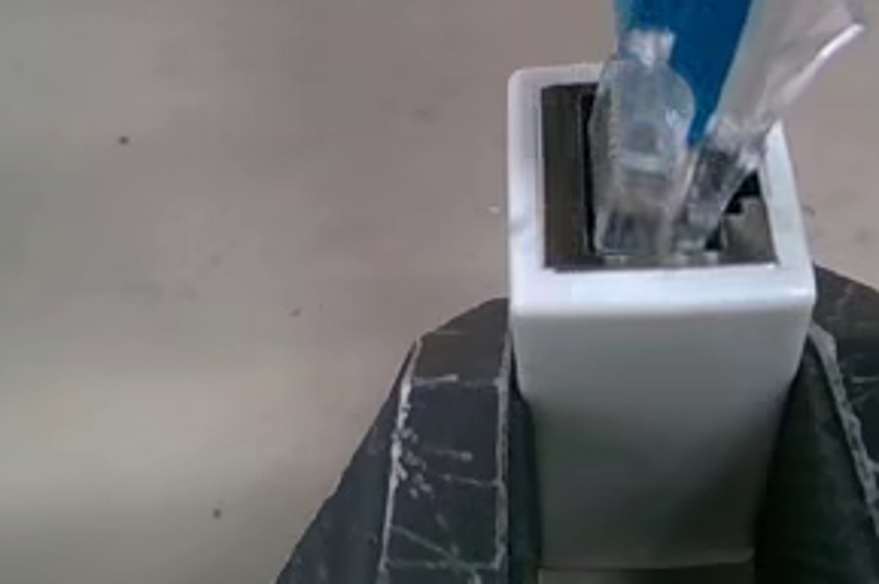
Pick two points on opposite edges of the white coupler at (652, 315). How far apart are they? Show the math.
True size ≈ 1.8 cm
Endpoints: (509, 319), (810, 311)
Size in the image = sqrt((810 - 509)^2 + (319 - 311)^2) = 301 px
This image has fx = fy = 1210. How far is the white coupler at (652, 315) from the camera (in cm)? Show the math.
Depth = focal length * true size / size in the image = 1210 * 1.8 / 301 = 7.2 cm
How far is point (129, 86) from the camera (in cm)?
12.3
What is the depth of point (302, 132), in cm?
11.8
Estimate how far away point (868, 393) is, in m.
0.073
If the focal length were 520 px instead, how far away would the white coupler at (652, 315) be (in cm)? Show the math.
Depth = focal length * true size / size in the image = 520 * 1.8 / 301 = 3.1 cm
